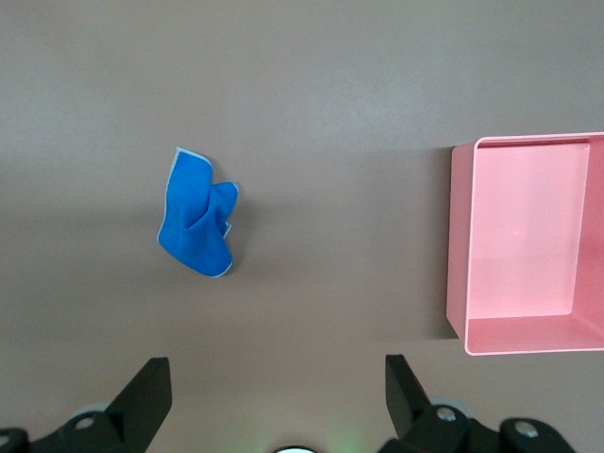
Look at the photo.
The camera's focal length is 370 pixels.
Query: I need to know: is the point at (242, 320) over 44 centimetres from the camera?
1) Yes 2) No
Result: 1
Query: Give the depth of the point at (38, 420) relative to the camera.
1) 70 centimetres 2) 41 centimetres 3) 24 centimetres 4) 120 centimetres
Result: 1
Query: So how far away from us is the point at (488, 423) in this picture?
1) 110 centimetres 2) 175 centimetres 3) 69 centimetres 4) 278 centimetres
Result: 3
Query: Tell me how far into the scene the point at (41, 315) sits, measured from the camera.
1) 65 centimetres 2) 173 centimetres 3) 40 centimetres 4) 106 centimetres
Result: 1
